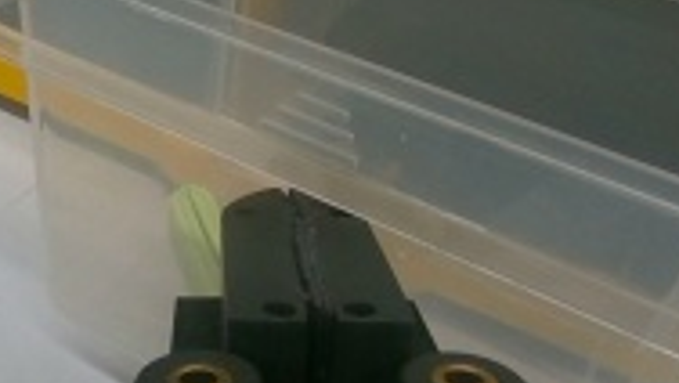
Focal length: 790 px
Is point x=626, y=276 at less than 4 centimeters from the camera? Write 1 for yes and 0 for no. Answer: 0
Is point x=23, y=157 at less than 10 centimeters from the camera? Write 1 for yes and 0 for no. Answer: 0
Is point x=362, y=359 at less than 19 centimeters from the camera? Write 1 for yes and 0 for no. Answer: 1
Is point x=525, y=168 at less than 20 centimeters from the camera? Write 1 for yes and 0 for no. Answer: 1
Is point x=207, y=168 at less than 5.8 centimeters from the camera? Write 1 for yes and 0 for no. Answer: 0
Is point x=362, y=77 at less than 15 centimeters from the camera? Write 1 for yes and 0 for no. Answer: 1
